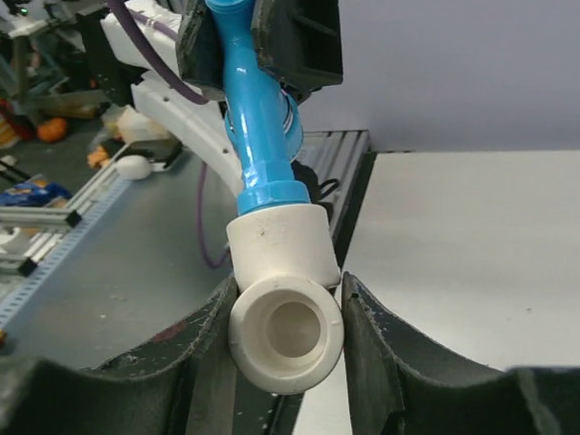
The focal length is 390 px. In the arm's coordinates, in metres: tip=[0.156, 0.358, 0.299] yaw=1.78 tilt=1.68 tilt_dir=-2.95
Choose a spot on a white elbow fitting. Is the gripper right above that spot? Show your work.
White elbow fitting: pixel (284, 289)
Spot straight below the gripper: (295, 284)
Gap right in the image ~ 0.002 m
Gap up in the image ~ -0.020 m
Image right, in the arm's axes = (cos(yaw), sin(yaw)) = (cos(1.78), sin(1.78)) = (-0.208, 0.978)
Image up, in the arm's axes = (-sin(yaw), cos(yaw)) = (-0.978, -0.208)
Move = gap right * image right + gap up * image up = 0.002 * (-0.208, 0.978) + (-0.020) * (-0.978, -0.208) = (0.019, 0.006) m
Target = tip + move = (0.156, 0.358) + (0.019, 0.006) = (0.175, 0.364) m
Length of the move = sqrt(0.019**2 + 0.006**2) = 0.01992 m
Lined up (within 0.02 m)? 0.01992 < 0.02, so yes
